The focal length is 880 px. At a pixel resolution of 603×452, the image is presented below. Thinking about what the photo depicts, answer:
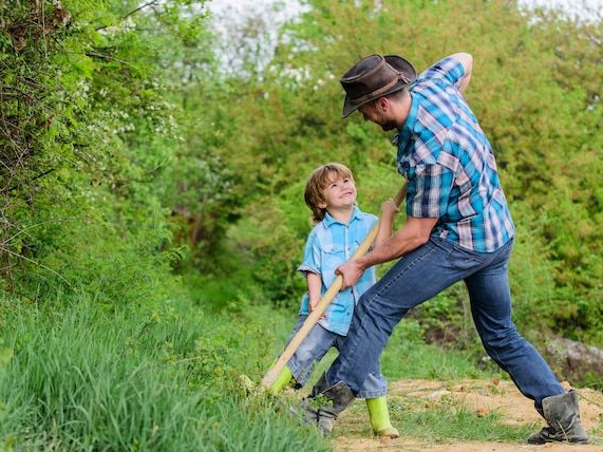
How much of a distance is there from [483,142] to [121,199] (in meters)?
9.23

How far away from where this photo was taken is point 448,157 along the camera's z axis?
446 cm

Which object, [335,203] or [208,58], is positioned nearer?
[335,203]

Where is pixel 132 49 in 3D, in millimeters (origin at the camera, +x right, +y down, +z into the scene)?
(-1430, -1497, 7457)

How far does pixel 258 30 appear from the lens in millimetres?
22731

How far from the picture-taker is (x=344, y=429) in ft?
17.4

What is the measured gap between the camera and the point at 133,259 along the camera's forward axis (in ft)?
20.4

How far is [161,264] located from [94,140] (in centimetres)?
134

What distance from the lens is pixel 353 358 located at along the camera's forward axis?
4684mm

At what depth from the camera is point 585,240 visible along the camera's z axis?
42.4 feet

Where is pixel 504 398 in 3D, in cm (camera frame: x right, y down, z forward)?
(147, 125, 640)

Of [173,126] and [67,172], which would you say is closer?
[67,172]

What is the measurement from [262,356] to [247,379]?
0.32 m

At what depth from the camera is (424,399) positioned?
245 inches

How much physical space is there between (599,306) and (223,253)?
11524mm

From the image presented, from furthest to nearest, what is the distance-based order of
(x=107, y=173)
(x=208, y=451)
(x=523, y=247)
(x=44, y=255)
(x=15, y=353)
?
(x=523, y=247), (x=107, y=173), (x=44, y=255), (x=15, y=353), (x=208, y=451)

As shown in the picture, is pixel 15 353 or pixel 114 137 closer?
pixel 15 353

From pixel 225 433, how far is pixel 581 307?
9421mm

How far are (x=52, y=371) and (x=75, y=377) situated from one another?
0.39ft

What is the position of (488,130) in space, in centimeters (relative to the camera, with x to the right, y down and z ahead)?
(312, -160, 1473)

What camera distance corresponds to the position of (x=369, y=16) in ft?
56.5

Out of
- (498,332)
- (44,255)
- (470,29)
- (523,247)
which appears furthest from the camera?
(470,29)

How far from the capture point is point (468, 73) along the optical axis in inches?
205
